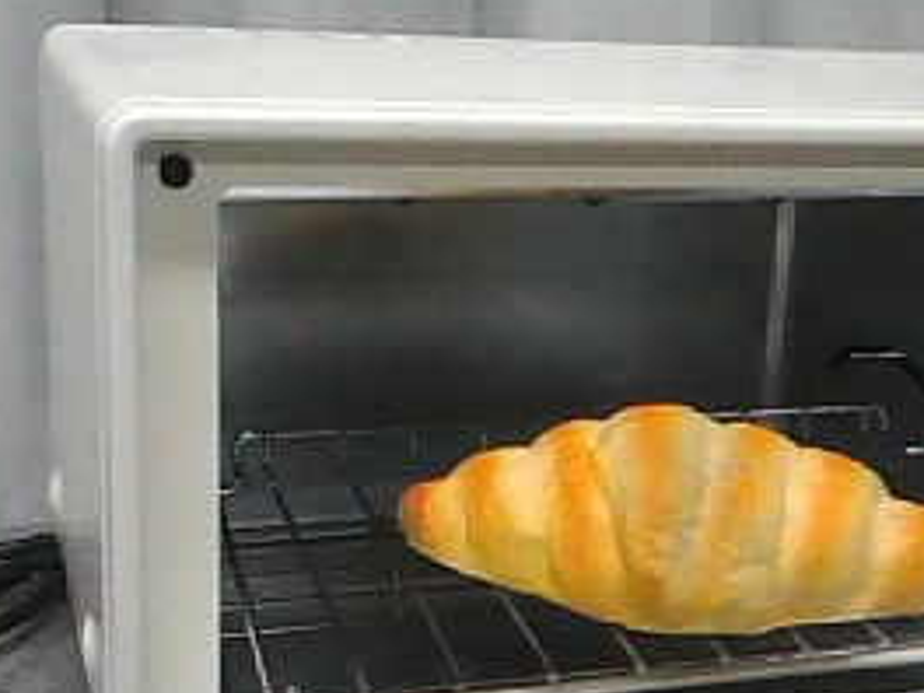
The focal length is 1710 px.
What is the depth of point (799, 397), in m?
0.707
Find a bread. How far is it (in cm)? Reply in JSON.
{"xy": [663, 519], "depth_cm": 43.6}
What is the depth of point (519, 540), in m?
0.450
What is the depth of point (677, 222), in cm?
70.3
